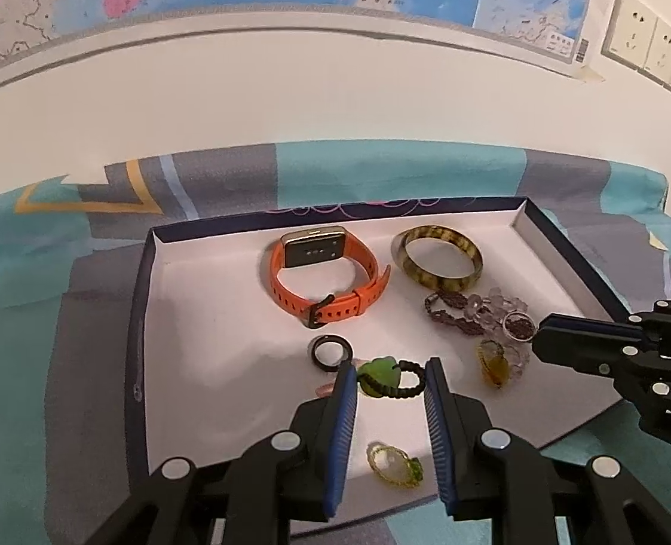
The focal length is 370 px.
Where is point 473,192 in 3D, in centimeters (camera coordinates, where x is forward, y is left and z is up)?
(33.9, -13.5, 8.1)

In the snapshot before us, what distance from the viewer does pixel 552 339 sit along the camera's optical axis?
0.481 feet

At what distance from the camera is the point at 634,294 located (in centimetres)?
24.7

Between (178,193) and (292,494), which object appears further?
(178,193)

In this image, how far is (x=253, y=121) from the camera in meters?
0.27

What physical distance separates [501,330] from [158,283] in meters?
0.21

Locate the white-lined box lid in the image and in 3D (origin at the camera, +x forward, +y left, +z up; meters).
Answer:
[137,322], at (0.169, 0.104, -0.025)

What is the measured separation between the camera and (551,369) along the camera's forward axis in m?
0.19

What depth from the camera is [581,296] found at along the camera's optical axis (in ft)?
0.76

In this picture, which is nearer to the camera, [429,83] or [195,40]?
[195,40]

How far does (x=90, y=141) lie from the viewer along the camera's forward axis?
236 mm

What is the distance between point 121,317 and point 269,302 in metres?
0.10

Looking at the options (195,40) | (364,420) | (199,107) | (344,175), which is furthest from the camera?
(344,175)

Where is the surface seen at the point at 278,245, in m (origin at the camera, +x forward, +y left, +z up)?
(0.226, 0.036, 0.017)

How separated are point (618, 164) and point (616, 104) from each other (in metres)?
0.10

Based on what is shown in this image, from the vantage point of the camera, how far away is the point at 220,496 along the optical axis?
0.221ft

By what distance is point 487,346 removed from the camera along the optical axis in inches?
7.38

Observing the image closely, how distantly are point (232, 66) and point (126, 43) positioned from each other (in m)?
0.09
